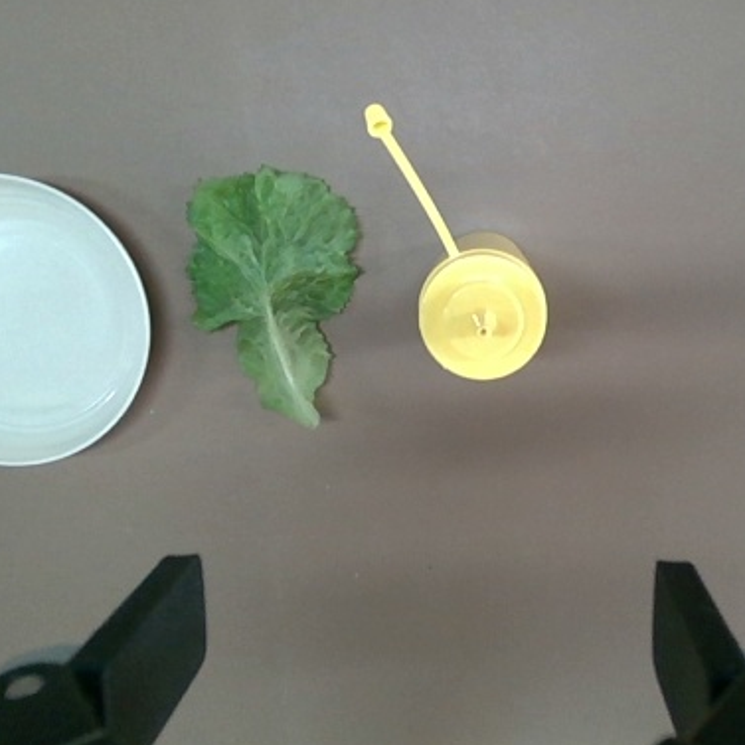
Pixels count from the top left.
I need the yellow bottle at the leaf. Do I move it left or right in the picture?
left
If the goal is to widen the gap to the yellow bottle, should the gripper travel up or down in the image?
down
